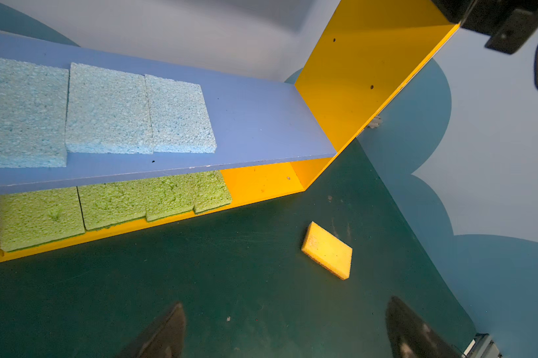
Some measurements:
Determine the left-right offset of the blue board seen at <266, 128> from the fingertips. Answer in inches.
left: 1.1 inches

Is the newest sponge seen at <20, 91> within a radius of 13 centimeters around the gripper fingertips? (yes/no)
no

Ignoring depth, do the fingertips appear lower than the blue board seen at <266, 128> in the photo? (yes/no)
yes

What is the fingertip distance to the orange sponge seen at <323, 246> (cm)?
roughly 40.3 centimeters

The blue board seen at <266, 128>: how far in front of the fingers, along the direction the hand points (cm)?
roughly 32.2 centimeters

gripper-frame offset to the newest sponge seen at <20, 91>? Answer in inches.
left: 9.8 inches / up: 2.6 inches / forward: 6.6 inches

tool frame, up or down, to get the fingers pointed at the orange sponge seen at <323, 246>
down

